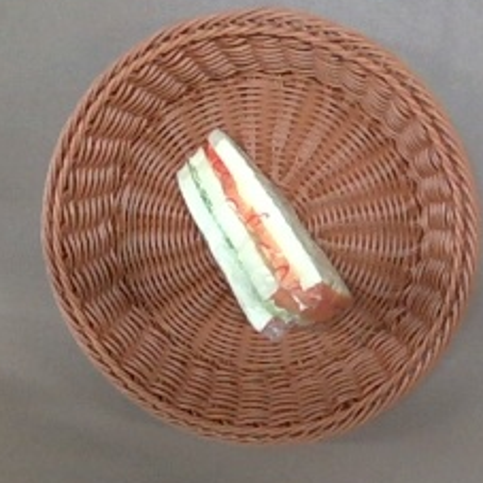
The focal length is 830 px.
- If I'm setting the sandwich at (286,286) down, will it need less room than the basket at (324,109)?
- Yes.
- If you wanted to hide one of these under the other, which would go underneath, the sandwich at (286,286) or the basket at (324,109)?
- The sandwich.
